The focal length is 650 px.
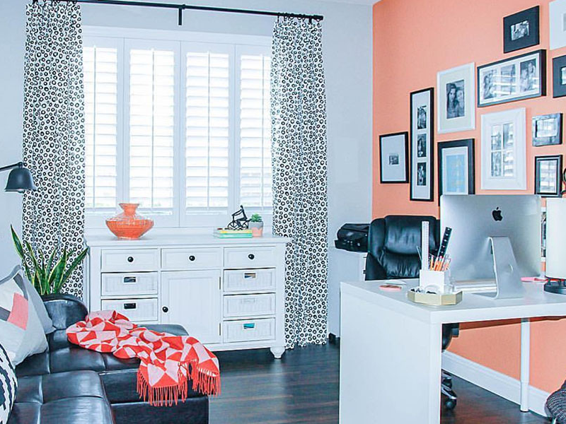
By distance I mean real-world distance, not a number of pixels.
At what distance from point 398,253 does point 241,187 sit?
5.53 ft

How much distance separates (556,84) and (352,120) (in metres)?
2.22

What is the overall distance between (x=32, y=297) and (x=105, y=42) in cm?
236

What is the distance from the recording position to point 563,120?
3582 millimetres

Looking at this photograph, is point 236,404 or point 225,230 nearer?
point 236,404

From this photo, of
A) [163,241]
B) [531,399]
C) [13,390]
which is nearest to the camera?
[13,390]

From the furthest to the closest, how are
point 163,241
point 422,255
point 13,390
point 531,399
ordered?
point 163,241 > point 531,399 > point 422,255 > point 13,390

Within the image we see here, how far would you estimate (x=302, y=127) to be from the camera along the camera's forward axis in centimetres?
527

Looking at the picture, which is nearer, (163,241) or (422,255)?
(422,255)

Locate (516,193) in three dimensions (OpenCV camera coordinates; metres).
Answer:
(1.42, -0.11, 3.93)

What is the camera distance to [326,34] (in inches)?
218

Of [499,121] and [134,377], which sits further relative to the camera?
[499,121]

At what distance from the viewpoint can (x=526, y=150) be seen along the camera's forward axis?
3.85 m

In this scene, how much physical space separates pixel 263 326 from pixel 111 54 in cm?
241

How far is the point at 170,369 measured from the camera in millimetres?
3152

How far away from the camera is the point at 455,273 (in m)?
2.96

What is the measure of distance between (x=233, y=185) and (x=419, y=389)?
9.99ft

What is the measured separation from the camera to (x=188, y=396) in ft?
10.6

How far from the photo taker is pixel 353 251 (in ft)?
17.1

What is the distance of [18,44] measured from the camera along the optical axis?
483 cm

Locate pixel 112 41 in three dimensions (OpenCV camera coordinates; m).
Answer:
(-1.33, -1.33, 5.03)

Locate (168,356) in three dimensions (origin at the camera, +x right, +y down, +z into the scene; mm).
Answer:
(-574, 722, 3220)

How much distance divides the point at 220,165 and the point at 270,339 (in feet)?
4.79
